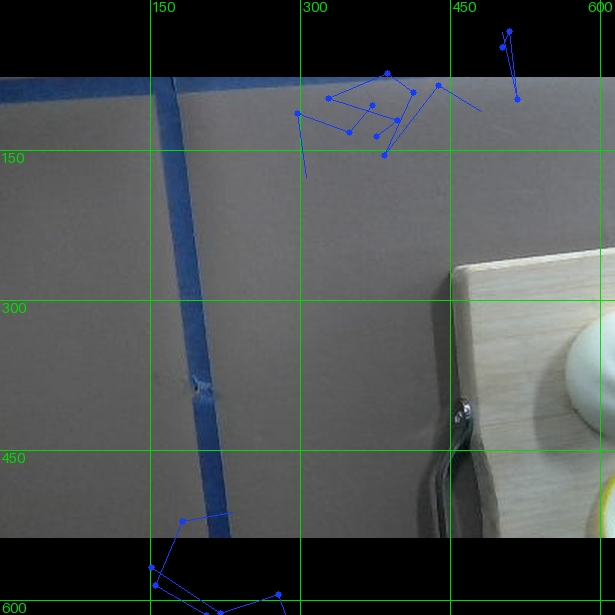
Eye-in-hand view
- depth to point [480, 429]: 32.5 cm
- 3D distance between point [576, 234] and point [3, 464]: 28.3 cm
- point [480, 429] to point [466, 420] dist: 0.7 cm
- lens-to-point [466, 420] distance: 32.7 cm
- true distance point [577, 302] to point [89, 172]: 22.6 cm
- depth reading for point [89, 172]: 30.2 cm
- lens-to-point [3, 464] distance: 29.9 cm
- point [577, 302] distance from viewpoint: 33.1 cm
